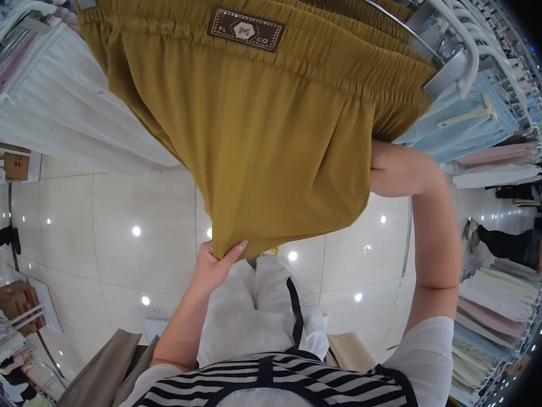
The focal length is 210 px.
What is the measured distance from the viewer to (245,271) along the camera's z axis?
96.2 cm

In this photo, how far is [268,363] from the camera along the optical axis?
0.24 meters

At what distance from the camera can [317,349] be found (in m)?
0.42

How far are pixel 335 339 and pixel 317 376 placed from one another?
813 millimetres

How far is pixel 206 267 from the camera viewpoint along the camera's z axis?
304mm

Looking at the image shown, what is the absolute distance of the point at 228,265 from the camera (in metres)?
0.31

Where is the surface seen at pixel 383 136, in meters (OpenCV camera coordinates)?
(0.124, -0.072, 0.196)

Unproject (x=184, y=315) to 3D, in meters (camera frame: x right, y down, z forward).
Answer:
(-0.142, 0.191, 0.294)

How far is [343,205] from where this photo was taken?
0.730 ft

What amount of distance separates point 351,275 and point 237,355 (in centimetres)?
113.3

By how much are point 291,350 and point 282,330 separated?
66 mm

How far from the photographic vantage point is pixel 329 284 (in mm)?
1292

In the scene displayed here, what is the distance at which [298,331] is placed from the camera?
0.44 m

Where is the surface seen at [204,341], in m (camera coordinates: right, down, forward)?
(-0.165, 0.362, 0.437)

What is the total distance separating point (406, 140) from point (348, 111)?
1.541 feet

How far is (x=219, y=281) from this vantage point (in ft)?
1.01
